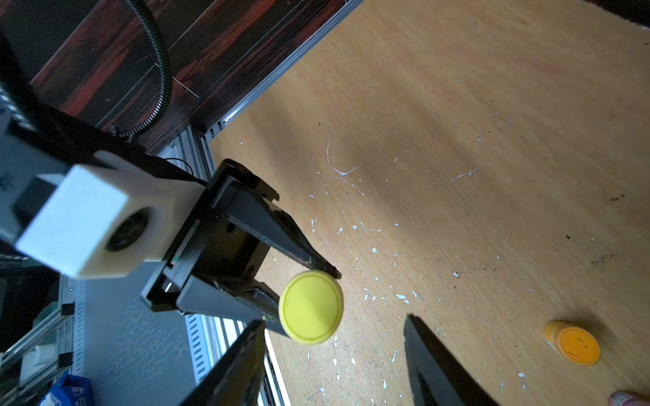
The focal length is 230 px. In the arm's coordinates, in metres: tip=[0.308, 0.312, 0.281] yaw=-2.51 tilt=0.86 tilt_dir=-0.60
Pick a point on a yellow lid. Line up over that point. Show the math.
Yellow lid: at (312, 295)
Where the gripper would land: (396, 298)
Gap right in the image ≈ -0.016 m
Gap up in the image ≈ 0.013 m
Image right, in the arm's axes = (cos(yaw), sin(yaw)) = (cos(-2.51), sin(-2.51)) = (-0.807, -0.590)
Image up, in the arm's axes = (-sin(yaw), cos(yaw)) = (0.590, -0.807)
Move = gap right × image right + gap up × image up = -0.016 × (-0.807, -0.590) + 0.013 × (0.590, -0.807) = (0.021, -0.001) m
New position = tip + move = (0.308, 0.312) + (0.021, -0.001) = (0.329, 0.311) m
Length of the move = √(0.021² + (-0.001)²) = 0.021 m
Already lined up (within 0.02 m)? 0.021 ≥ 0.02, so no
